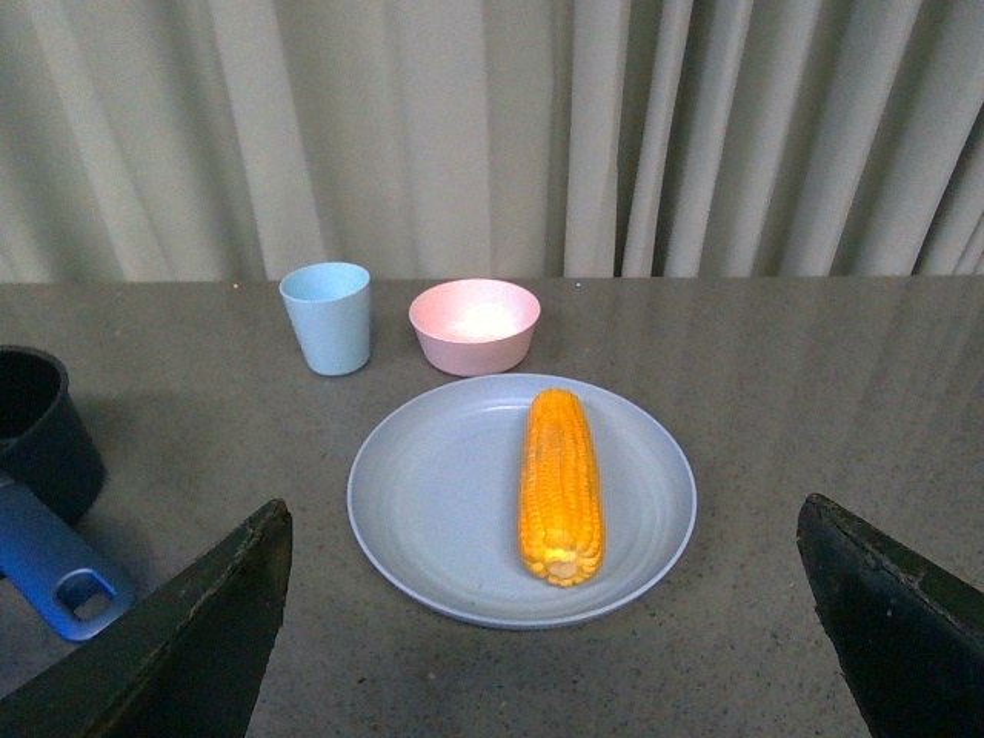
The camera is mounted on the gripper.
Question: I'm about to grab the corn at column 560, row 485. How wide is it?
Answer: 4.9 centimeters

Question: dist the corn at column 560, row 485 to the plate at column 437, row 498?
Answer: 9.4 centimeters

